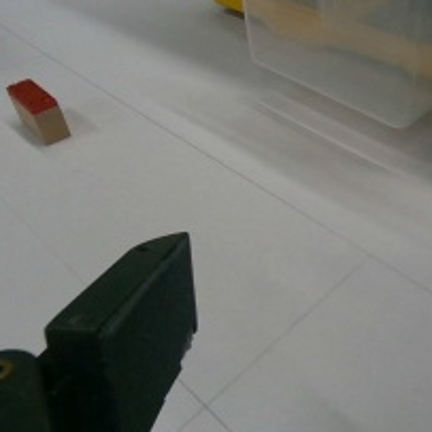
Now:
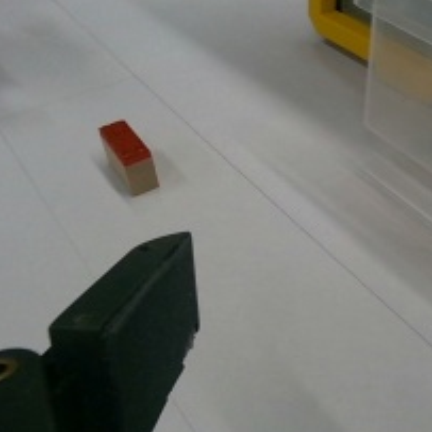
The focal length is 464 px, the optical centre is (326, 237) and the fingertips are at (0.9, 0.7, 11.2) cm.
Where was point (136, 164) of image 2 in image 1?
[44, 113]
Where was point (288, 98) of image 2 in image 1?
[190, 58]
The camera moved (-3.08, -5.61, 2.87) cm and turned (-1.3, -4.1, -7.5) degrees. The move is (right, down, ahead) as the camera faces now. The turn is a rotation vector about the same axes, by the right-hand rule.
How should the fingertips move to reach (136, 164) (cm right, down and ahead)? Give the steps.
In image 1: (44, 113)
Lens distortion: small
Corrected for the turn = (44, 113) rotated by (1.3, 4.1, 7.5) degrees = (104, 74)
Disparity in y = 74 - 164 = -90 px
Pixels from centre = 74 - 237 = -163 px
Depth = (focal length * move down - pixels from centre * move ahead) / disparity = (464 * (-5.61) - (-163) * 2.87) / (-90) = (-2603.04 - (-467.81)) / (-90) = -2135.23 / (-90) = 23.7 cm
Right of the camera = (x - centre x) * depth / focal length = (136 - 326) * 23.7 / 464 = -9.7 cm
Down from the camera = (y - centre y) * depth / focal length = (164 - 237) * 23.7 / 464 = -3.7 cm
From the fingertips = (right, down, depth) - fingertips = (-9.7, -3.7, 23.7) - (0.9, 0.7, 11.2) = (-10.6, -4.4, 12.5) cm
Between the fingers? no
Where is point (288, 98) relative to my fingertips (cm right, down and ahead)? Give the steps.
In image 1: (190, 58)
Lens distortion: small
Corrected for the turn = (190, 58) rotated by (1.3, 4.1, 7.5) degrees = (249, 35)
Disparity in y = 35 - 98 = -63 px
Pixels from centre = 35 - 237 = -202 px
Depth = (focal length * move down - pixels from centre * move ahead) / disparity = (464 * (-5.61) - (-202) * 2.87) / (-63) = (-2603.04 - (-579.74)) / (-63) = -2023.3 / (-63) = 32.1 cm
Right of the camera = (x - centre x) * depth / focal length = (288 - 326) * 32.1 / 464 = -2.6 cm
Down from the camera = (y - centre y) * depth / focal length = (98 - 237) * 32.1 / 464 = -9.6 cm
From the fingertips = (right, down, depth) - fingertips = (-2.6, -9.6, 32.1) - (0.9, 0.7, 11.2) = (-3.5, -10.3, 20.9) cm
Between the fingers? no
